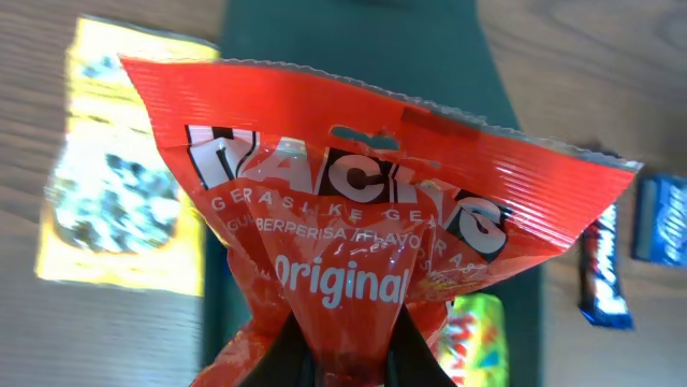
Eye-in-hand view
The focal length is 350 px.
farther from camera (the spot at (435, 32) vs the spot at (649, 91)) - The spot at (649, 91).
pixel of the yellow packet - (118, 171)
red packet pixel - (354, 204)
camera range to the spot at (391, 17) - 0.266 m.
